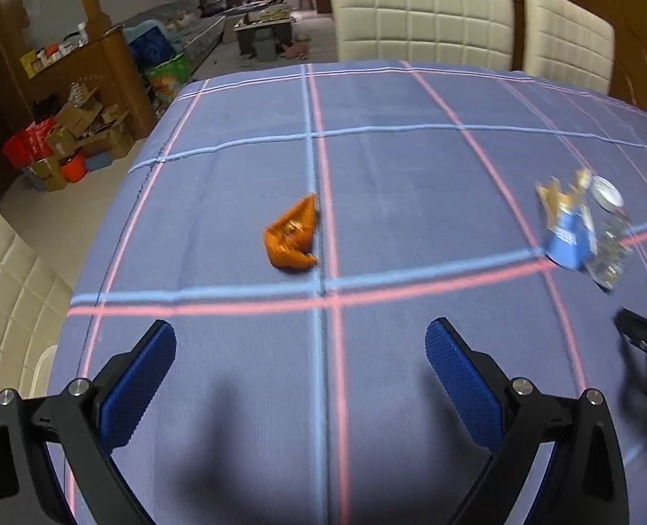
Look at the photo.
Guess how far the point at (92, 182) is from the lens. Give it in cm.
It's 159.6 cm away.
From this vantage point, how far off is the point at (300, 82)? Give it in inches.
Estimated at 13.6 in.
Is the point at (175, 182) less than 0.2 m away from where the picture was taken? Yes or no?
no
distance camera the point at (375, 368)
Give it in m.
0.147 m, roughly.
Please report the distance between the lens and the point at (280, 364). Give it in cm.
15.0 cm, roughly.
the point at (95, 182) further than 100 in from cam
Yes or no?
no
